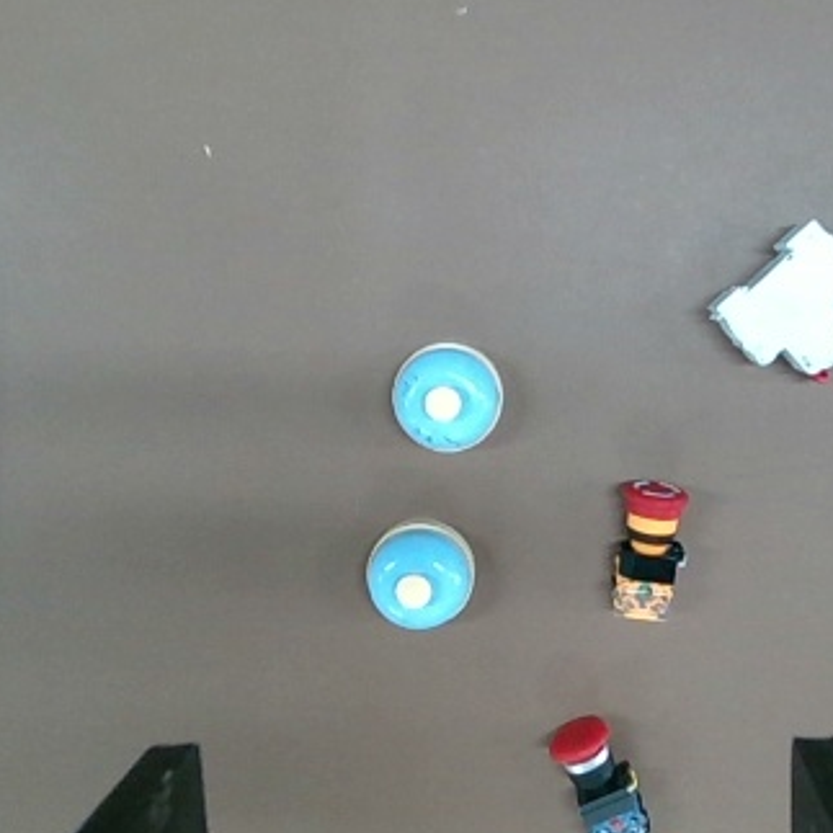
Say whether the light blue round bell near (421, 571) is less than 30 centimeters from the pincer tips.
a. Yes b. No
b.
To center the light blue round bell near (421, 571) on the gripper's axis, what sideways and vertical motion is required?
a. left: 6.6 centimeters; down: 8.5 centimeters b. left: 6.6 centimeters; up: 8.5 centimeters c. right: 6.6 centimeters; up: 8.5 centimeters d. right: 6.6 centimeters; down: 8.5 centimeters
a.
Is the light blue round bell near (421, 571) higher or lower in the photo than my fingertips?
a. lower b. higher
b.
